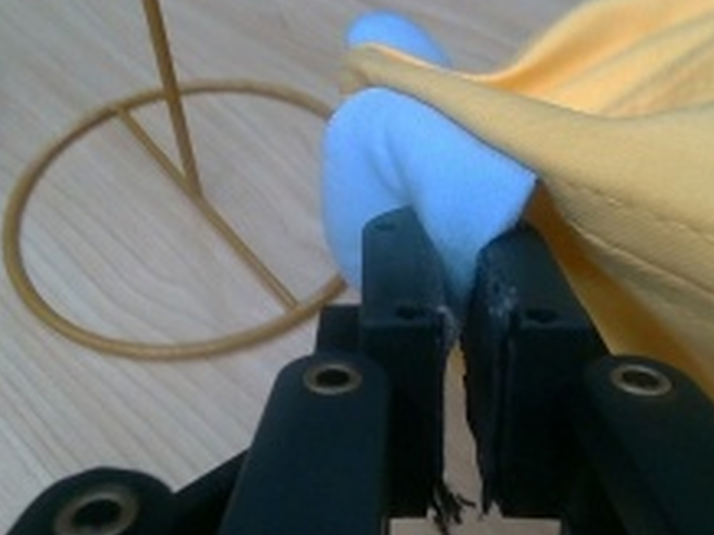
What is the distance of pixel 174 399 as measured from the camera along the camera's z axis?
252 millimetres

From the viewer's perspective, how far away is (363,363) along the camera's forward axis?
0.08 meters

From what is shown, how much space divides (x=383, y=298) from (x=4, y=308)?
0.24m

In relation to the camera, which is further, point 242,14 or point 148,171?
point 242,14

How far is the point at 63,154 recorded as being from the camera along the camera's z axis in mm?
331

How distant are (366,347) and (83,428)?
0.646ft

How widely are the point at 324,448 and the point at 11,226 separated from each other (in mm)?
278

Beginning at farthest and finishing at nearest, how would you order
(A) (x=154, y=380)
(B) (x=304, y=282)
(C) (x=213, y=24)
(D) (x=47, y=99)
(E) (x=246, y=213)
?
(C) (x=213, y=24) > (D) (x=47, y=99) > (E) (x=246, y=213) > (B) (x=304, y=282) > (A) (x=154, y=380)

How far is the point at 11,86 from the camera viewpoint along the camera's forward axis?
0.36 meters

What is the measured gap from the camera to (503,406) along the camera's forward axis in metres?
0.08

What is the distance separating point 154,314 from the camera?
274mm

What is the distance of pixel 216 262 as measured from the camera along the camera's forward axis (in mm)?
289

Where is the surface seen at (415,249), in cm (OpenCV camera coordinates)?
(0.8, -0.2, 9.5)

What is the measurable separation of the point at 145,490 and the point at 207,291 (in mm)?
223

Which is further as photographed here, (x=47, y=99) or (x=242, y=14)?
(x=242, y=14)

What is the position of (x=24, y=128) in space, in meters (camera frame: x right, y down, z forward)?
(-0.160, -0.067, 0.342)

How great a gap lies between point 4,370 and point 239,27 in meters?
0.22

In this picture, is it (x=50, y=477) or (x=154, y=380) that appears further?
(x=154, y=380)

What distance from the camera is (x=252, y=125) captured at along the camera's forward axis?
0.34 metres

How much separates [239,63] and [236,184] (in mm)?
90

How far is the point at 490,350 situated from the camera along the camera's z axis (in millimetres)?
83

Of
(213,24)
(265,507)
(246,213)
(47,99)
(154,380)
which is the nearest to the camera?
(265,507)

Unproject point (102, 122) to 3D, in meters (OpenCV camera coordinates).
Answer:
(-0.125, -0.071, 0.348)
